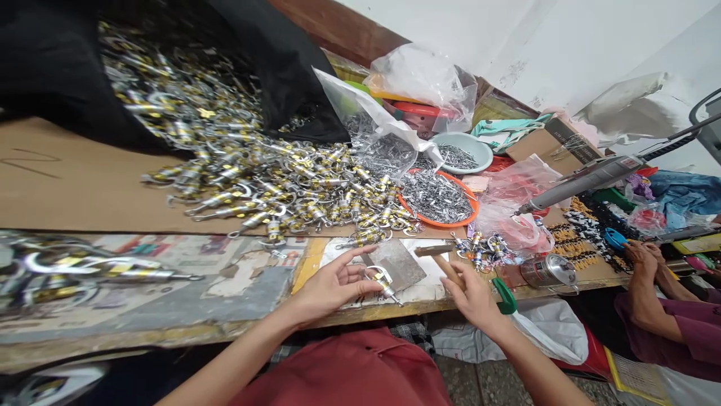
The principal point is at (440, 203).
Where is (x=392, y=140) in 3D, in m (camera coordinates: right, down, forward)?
(-0.143, -0.248, 0.528)

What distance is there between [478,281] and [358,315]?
19.5 cm

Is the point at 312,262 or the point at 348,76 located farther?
the point at 348,76

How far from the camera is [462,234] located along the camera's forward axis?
0.468 meters

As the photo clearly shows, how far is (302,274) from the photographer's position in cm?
28.3

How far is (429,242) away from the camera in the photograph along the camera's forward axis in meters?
0.412

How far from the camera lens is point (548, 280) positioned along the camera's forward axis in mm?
407

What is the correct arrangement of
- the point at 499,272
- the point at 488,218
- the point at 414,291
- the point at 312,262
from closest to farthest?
the point at 312,262 → the point at 414,291 → the point at 499,272 → the point at 488,218

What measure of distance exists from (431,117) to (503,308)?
2.213 feet

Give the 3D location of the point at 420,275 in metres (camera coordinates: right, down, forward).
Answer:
(-0.034, 0.160, 0.300)

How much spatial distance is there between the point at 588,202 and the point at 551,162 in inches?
26.94

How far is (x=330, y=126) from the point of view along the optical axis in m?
0.409

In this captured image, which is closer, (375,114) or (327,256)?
(327,256)

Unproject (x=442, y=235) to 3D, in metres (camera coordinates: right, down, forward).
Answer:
(0.005, 0.104, 0.434)

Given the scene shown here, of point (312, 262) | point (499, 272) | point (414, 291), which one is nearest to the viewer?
point (312, 262)

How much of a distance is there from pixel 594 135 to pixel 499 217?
20.26 inches

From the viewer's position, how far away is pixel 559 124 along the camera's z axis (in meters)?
0.462

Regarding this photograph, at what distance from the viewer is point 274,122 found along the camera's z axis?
0.342 m

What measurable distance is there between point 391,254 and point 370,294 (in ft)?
0.306

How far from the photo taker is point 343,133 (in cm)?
41.9

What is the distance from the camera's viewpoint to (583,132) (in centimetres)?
57.7

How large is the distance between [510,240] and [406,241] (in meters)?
0.275

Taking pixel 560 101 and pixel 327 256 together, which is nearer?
pixel 327 256
